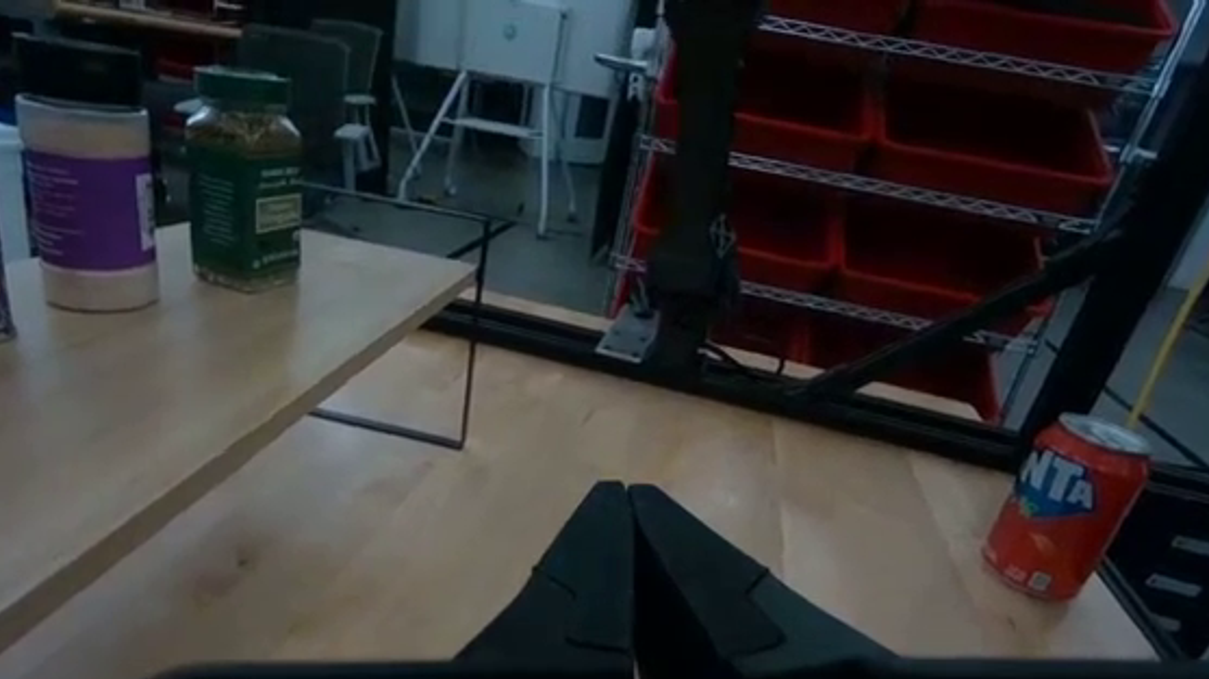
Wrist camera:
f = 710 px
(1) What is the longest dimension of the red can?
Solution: 0.135 m.
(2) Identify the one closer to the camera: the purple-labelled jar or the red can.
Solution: The purple-labelled jar.
